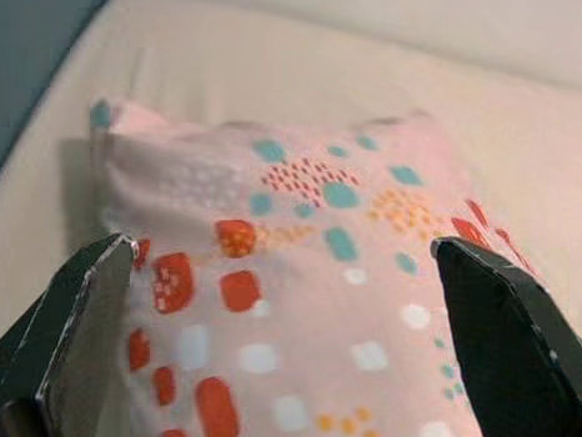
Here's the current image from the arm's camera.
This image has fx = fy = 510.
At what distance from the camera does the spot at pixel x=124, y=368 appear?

Approximately 0.308 m

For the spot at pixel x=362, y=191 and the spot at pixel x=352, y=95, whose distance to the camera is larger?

The spot at pixel x=352, y=95

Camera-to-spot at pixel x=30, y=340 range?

Approximately 0.073 m

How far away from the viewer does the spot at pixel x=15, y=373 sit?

Approximately 0.069 m

